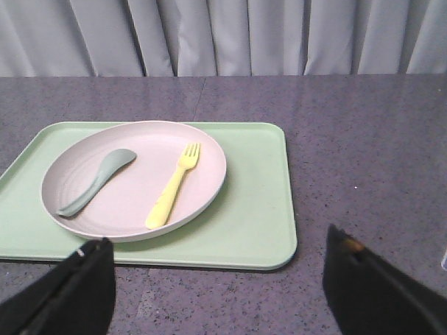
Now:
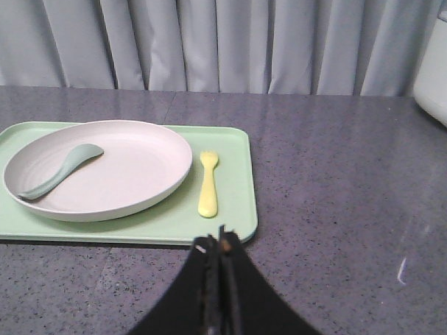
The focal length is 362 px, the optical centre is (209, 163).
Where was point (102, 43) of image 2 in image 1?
[128, 30]
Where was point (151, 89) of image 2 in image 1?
[180, 75]
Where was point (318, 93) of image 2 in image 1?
[359, 72]
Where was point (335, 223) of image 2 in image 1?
[380, 239]
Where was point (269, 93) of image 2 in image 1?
[306, 74]
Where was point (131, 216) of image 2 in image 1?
[167, 232]
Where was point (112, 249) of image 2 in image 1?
[150, 270]
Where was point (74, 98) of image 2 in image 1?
[103, 89]
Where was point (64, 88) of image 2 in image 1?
[93, 78]
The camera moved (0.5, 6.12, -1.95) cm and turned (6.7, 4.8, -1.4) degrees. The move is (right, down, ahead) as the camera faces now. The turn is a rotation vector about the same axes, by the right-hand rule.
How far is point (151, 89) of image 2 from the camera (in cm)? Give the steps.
Same point in image 1: (180, 75)
Lens distortion: small
Corrected for the turn = (180, 75) rotated by (-6.7, -4.8, 1.4) degrees = (152, 117)
Parallax in y = 117 - 89 = 28 px
Pixels from centre = 117 - 163 = -46 px
Depth = (focal length * move down - pixels from centre * move ahead) / parallax = (362 * 6.12 - (-46) * (-1.95)) / 28 = (2215.44 - 89.7) / 28 = 2125.74 / 28 = 75.9 cm
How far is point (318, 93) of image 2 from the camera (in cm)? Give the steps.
Same point in image 1: (359, 72)
Lens distortion: small
Corrected for the turn = (359, 72) rotated by (-6.7, -4.8, 1.4) degrees = (323, 121)
Parallax in y = 121 - 93 = 28 px
Pixels from centre = 121 - 163 = -42 px
Depth = (focal length * move down - pixels from centre * move ahead) / parallax = (362 * 6.12 - (-42) * (-1.95)) / 28 = (2215.44 - 81.9) / 28 = 2133.54 / 28 = 76.2 cm
